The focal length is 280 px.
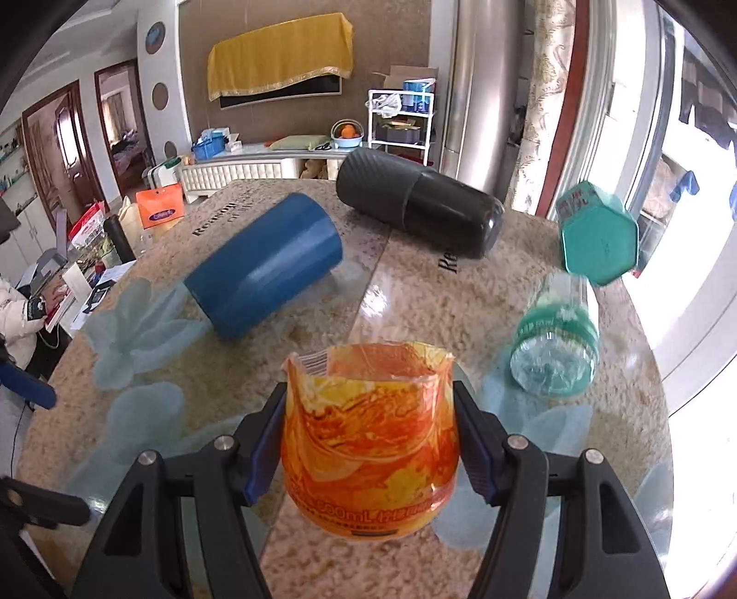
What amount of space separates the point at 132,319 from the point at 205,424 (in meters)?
0.166

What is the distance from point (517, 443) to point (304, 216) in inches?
7.77

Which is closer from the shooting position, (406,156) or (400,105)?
(400,105)

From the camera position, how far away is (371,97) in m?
1.141

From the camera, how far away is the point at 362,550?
11.4 centimetres

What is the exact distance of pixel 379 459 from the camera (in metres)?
0.068

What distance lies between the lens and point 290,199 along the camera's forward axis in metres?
0.212

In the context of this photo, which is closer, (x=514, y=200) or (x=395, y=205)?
(x=395, y=205)

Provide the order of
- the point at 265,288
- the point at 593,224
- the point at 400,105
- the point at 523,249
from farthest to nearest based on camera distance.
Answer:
the point at 400,105
the point at 523,249
the point at 593,224
the point at 265,288

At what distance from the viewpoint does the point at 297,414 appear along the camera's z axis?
0.253 feet

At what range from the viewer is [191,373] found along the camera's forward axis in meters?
0.185

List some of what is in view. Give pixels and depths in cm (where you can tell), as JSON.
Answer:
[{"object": "black flask", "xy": [417, 205], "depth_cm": 25.5}, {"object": "clear green bottle", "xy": [555, 350]}, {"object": "teal hexagonal container", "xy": [599, 233], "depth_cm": 22.2}, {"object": "blue cup", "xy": [265, 272], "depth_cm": 19.0}, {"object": "orange plastic cup", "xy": [371, 452], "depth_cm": 6.8}]

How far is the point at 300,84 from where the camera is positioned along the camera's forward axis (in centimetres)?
140.0

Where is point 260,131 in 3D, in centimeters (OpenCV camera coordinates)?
(-87.3, -142.5, 175.4)

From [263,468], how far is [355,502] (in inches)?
1.12

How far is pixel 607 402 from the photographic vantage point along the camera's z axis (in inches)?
6.57

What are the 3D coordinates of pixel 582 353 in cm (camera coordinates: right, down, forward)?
(12.3, 2.3, 13.1)

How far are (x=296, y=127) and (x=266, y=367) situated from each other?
2087 millimetres
